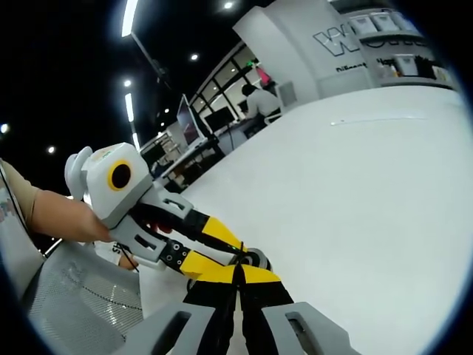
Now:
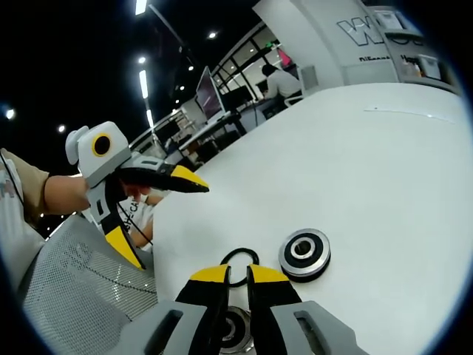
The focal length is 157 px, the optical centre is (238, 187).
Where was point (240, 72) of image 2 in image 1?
[222, 93]
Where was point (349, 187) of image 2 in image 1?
[299, 207]
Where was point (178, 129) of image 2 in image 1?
[163, 152]
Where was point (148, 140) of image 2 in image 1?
hidden
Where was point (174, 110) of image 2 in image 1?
[159, 133]
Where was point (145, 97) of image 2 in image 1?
[131, 121]
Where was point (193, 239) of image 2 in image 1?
hidden
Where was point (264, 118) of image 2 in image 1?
[244, 138]
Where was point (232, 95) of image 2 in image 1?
[215, 116]
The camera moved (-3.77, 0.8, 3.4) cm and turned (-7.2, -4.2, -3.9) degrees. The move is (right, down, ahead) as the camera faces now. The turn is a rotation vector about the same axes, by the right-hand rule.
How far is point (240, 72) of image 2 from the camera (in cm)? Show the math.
Same point in image 1: (222, 93)
Lens distortion: too large to triangulate
Depth by eye ≈ 316.8 cm
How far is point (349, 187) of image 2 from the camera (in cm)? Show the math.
Same point in image 1: (299, 207)
Lens distortion: too large to triangulate
Depth by eye ≈ 14.8 cm
